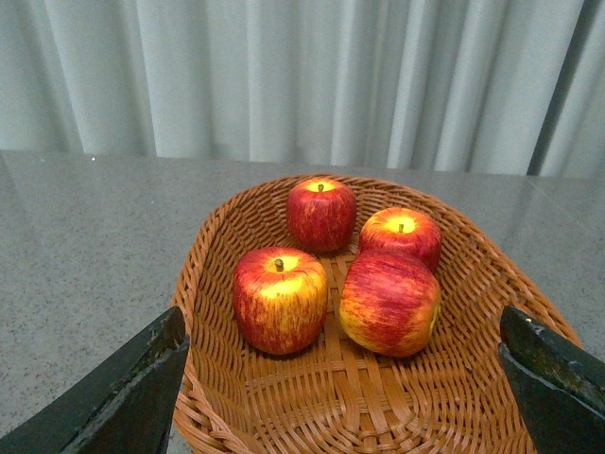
Q: How much further from the lens than the point at 213,327 is the point at 475,250? No need to be exact.
A: 61 millimetres
Q: For this photo, is the point at 104,415 or the point at 253,239 closer to the camera?
A: the point at 104,415
Q: How far into the scene is the point at 537,61, counting from the camera? No need to be exact.
A: 564 millimetres
Q: Let me know the depth of the point at 364,410. No need to be exact.
A: 232 millimetres
Q: I need the actual distance from the point at 424,274 to the point at 364,410, not the on-screen one. No need to be exact.
A: 94 millimetres
